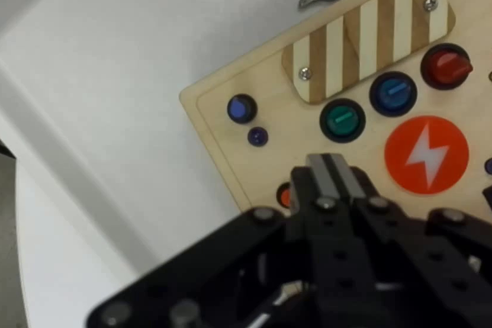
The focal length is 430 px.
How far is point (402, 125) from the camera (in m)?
0.22
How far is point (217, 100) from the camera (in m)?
0.23
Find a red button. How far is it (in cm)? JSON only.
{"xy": [449, 66], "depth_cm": 20.5}
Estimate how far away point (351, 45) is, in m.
0.21
